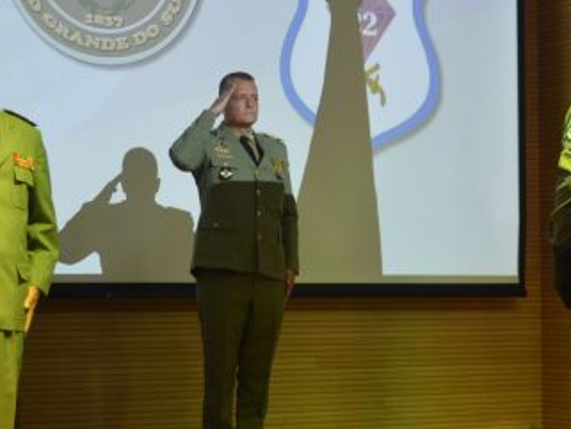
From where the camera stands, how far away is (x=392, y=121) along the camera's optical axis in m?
7.32

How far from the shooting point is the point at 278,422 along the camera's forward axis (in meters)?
7.11

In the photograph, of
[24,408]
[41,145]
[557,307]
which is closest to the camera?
[41,145]

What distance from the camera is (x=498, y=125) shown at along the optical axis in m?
7.57

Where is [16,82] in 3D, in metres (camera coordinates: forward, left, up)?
(6.47, 1.04, 0.51)

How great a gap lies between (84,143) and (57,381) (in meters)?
0.95

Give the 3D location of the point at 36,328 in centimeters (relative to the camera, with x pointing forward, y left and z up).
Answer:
(659, 98, -45)

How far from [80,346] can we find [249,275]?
1.03m

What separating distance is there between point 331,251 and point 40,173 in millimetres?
2310

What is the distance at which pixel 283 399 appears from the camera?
7137 millimetres

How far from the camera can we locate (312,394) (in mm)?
7213

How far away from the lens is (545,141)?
308 inches

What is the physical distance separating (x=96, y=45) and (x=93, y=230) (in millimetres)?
742

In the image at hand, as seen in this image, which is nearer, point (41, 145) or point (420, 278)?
point (41, 145)

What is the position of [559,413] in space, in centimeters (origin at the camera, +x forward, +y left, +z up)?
(774, -128, -93)

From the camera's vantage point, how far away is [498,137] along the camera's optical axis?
757 cm

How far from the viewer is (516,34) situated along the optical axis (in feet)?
25.1

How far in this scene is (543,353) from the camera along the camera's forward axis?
7.84m

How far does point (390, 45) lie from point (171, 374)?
68.9 inches

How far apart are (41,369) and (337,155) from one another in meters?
1.57

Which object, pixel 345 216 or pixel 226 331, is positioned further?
pixel 345 216

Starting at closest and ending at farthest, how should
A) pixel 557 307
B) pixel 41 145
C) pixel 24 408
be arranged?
pixel 41 145 → pixel 24 408 → pixel 557 307

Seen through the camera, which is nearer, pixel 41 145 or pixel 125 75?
pixel 41 145
